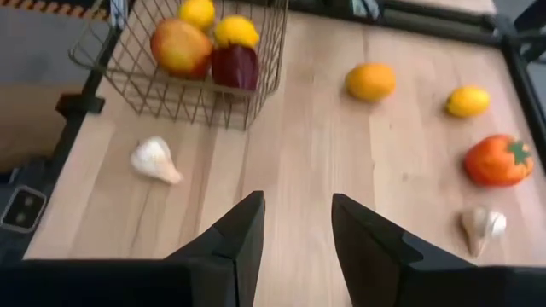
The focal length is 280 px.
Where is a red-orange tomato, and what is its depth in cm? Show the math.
Location: (499, 163)
Endpoints: (499, 135), (499, 186)
Size in the image = 186 - 135 = 51 px
True size ~ 7.5 cm
Depth = focal length * true size / size in the image = 280 * 7.5 / 51 = 41.2 cm
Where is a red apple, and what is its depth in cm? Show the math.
Location: (181, 46)
Endpoints: (170, 73), (193, 26)
Size in the image = sqrt((193 - 170)**2 + (73 - 26)**2) = 52 px
True size ~ 7.3 cm
Depth = focal length * true size / size in the image = 280 * 7.3 / 52 = 39.3 cm
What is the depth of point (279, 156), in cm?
40.3
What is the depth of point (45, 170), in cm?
34.7
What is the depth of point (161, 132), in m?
0.394
